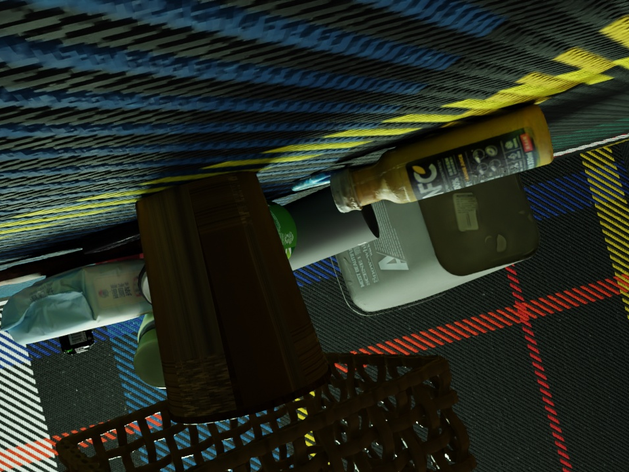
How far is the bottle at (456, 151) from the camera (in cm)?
54.2
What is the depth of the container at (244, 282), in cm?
47.9
